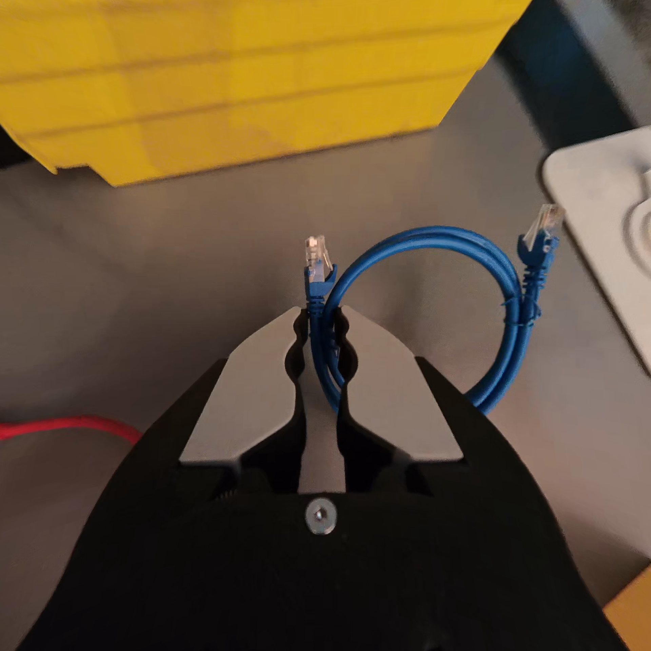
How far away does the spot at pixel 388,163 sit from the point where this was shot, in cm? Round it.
around 23 cm
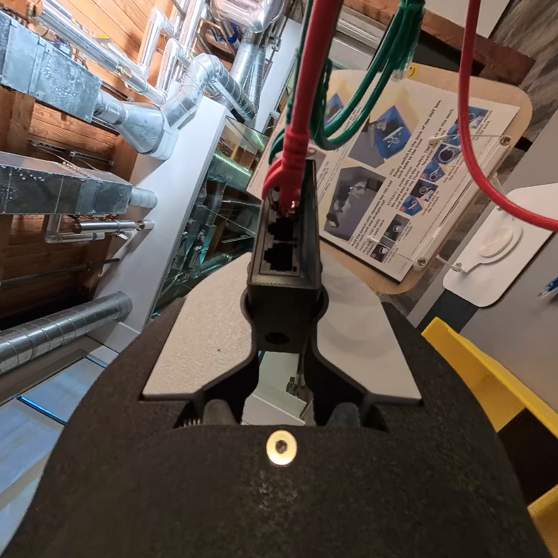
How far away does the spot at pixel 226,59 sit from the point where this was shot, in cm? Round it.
around 352 cm
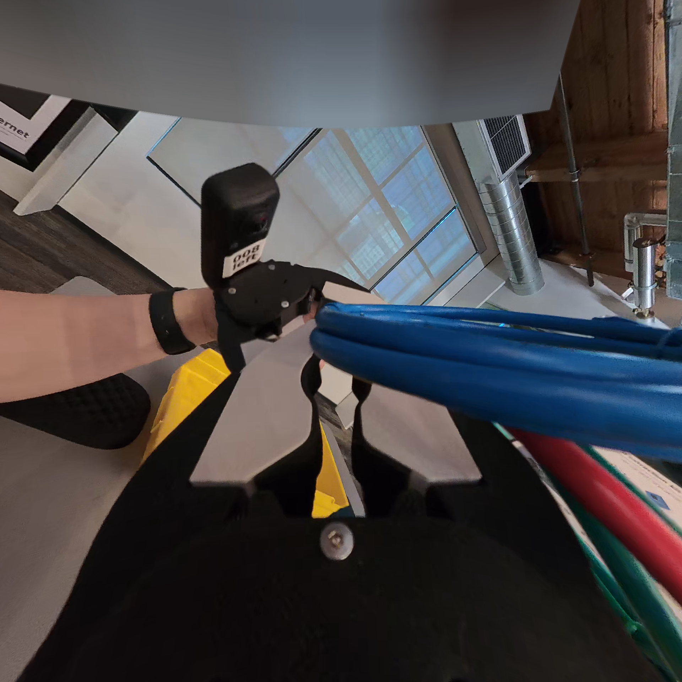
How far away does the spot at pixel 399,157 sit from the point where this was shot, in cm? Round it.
around 286 cm
